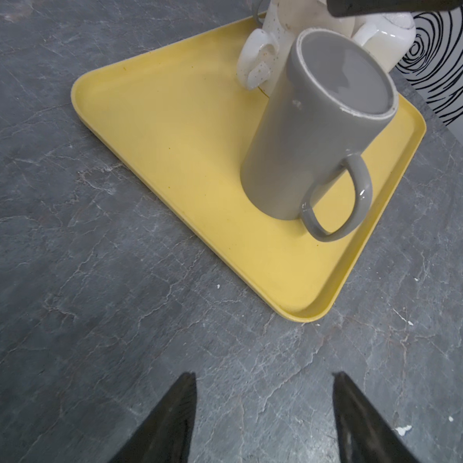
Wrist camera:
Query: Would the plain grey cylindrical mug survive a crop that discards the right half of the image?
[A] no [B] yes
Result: A
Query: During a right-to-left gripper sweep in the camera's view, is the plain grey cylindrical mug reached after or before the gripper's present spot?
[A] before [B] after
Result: A
